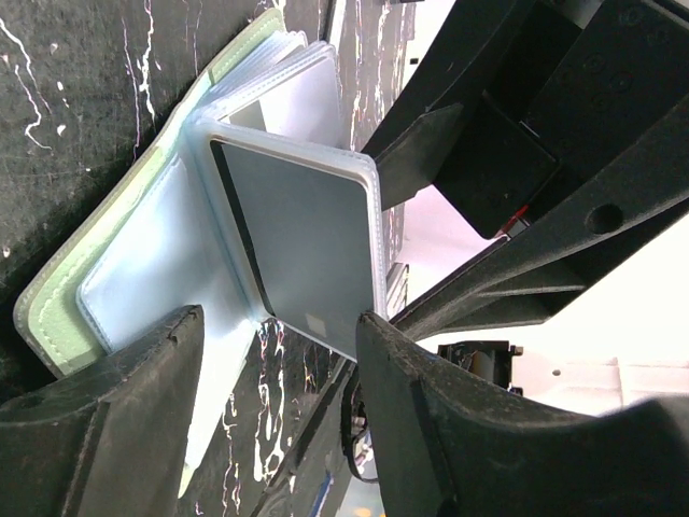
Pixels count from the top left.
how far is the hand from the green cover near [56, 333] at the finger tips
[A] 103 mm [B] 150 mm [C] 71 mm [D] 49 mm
C
